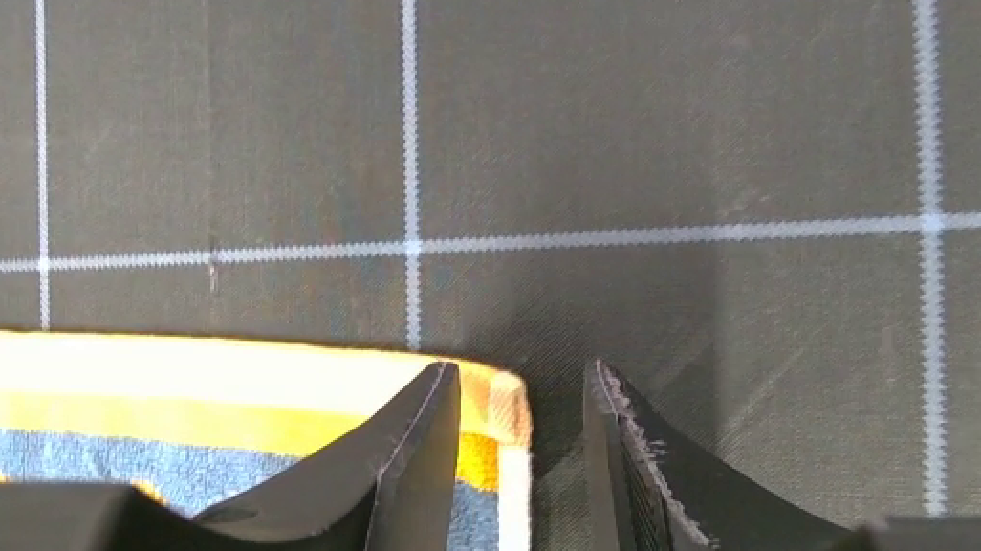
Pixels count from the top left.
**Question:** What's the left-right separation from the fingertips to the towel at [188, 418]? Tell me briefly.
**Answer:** Close to 8.0cm to the left.

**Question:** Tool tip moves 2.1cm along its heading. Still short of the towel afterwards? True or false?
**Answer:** false

